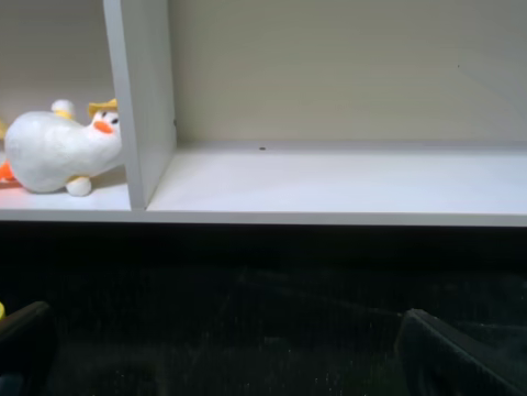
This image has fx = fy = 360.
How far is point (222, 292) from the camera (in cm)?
34.4
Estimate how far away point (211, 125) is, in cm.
46.8
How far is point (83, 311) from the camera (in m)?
0.325
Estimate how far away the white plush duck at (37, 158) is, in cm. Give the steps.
True span ~ 7.5 cm
Opposite edges: (36, 113), (38, 192)
Apparent span = sqrt((38 - 36)**2 + (192 - 113)**2) = 79 px
Depth = focal length * true span / apparent span = 360 * 7.5 / 79 = 34.2 cm
